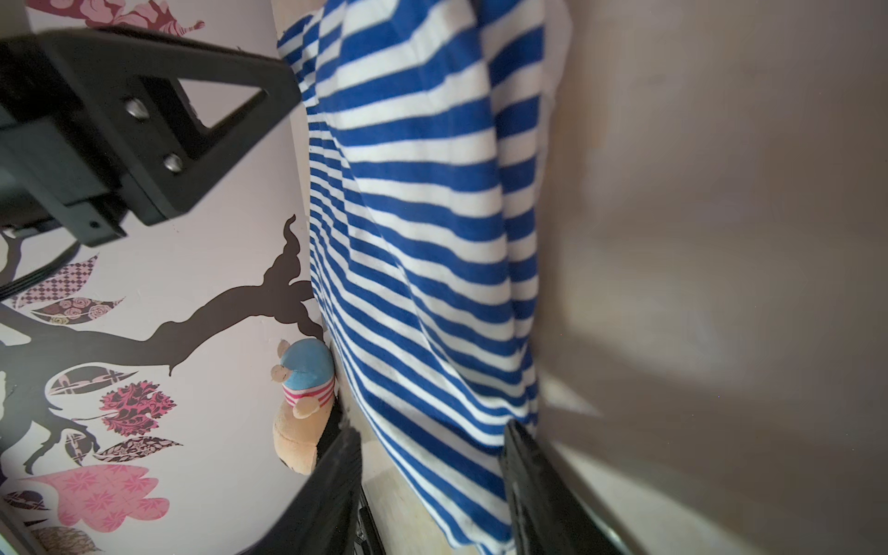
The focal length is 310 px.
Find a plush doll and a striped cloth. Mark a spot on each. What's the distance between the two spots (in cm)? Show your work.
Plush doll: pixel (303, 373), depth ≈ 42.0 cm
Striped cloth: pixel (417, 76), depth ≈ 6.9 cm
Offset across the image ≈ 24.3 cm
Depth offset = 42.0 - 6.9 = 35.1 cm
Straight-line distance = √(offset across the image² + depth offset²) = √(24.3² + 35.1²) = 42.7 cm
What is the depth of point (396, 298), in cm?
12.9
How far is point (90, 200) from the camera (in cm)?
13.3
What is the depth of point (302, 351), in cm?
43.5
